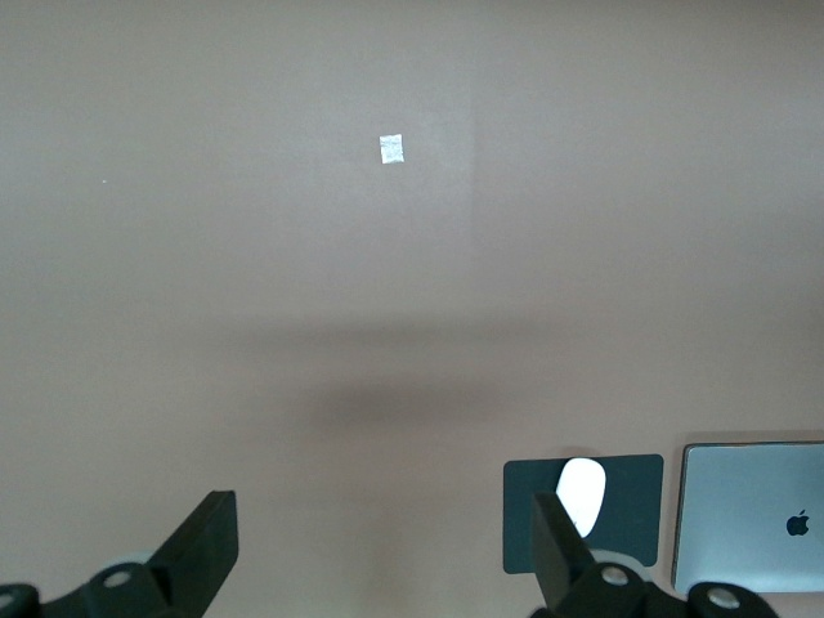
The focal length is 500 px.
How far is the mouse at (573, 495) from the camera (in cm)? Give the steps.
Physical size: about 5.8 cm
Edges: (557, 492), (601, 501)
Size in pixels = sqrt((601 - 557)^2 + (501 - 492)^2) = 45 px
Depth = focal length * physical size / size in pixels = 500 * 5.8 / 45 = 64.4 cm
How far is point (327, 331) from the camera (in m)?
0.593
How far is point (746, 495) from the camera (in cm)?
64.0
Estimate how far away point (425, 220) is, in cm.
57.1
